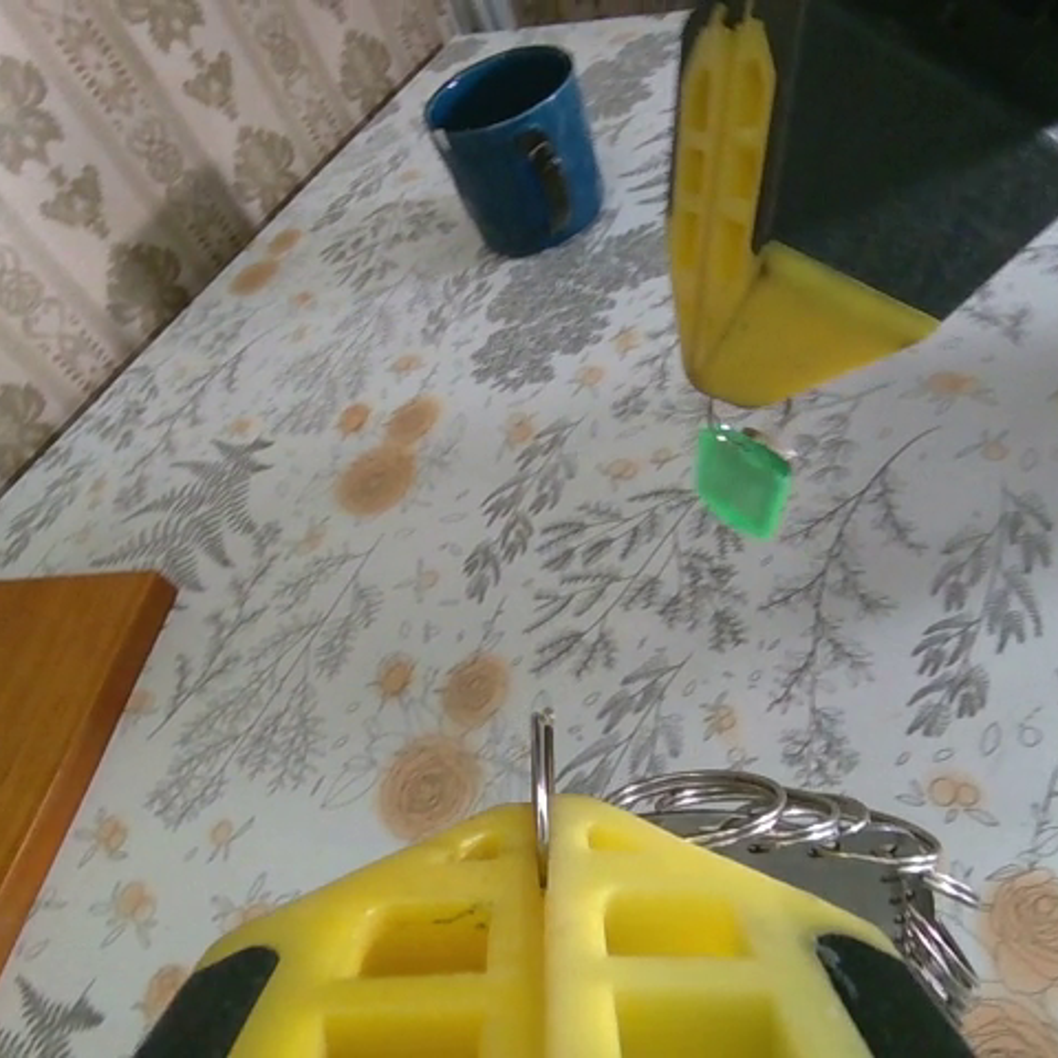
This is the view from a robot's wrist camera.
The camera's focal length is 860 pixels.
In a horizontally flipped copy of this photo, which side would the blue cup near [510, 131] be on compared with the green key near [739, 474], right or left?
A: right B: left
A
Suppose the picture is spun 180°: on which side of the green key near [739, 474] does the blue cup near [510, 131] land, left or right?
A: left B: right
B
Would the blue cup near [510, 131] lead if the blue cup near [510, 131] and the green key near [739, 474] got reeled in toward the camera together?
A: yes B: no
B
